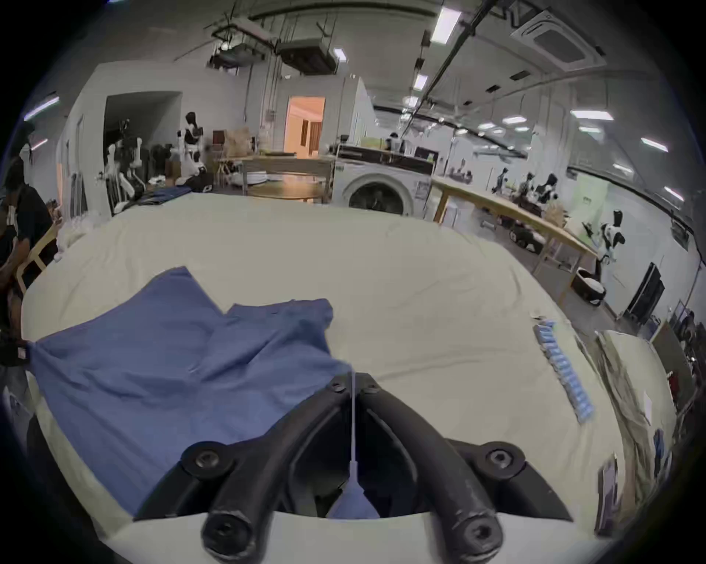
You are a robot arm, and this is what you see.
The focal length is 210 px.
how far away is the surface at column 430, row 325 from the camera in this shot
34.0 cm
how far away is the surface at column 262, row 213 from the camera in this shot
68.4 cm
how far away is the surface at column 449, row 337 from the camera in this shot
32.1 cm
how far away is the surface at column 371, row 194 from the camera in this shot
123.6 cm
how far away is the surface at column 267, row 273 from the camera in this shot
39.6 cm
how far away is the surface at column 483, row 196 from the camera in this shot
105.6 cm
